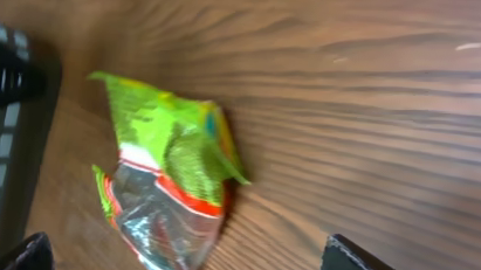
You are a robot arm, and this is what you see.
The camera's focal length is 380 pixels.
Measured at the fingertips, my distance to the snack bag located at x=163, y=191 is 15.8 cm.
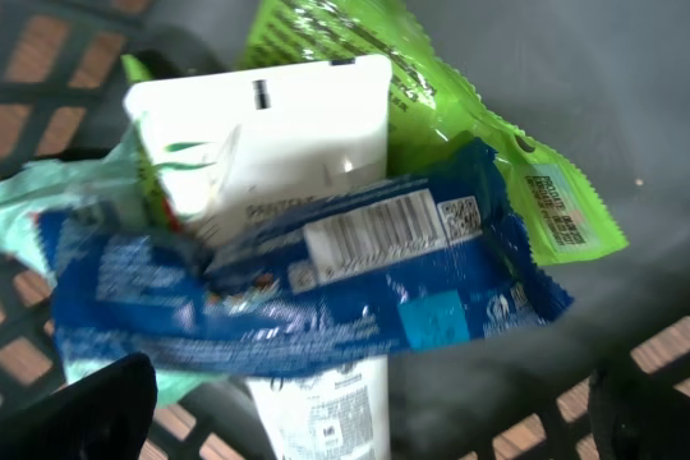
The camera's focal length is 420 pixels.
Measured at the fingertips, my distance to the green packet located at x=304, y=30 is 10.2 cm.
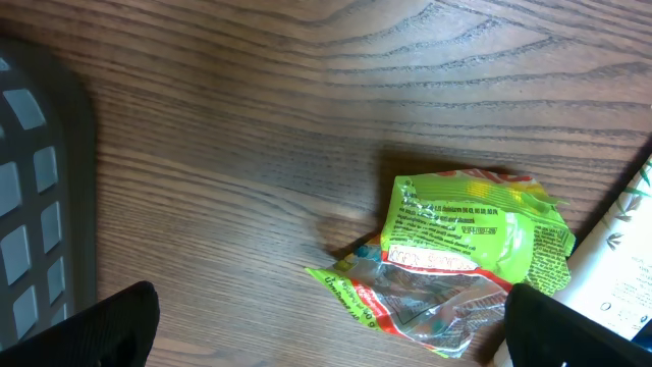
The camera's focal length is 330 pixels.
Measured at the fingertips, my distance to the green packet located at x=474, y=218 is 9.9 cm.
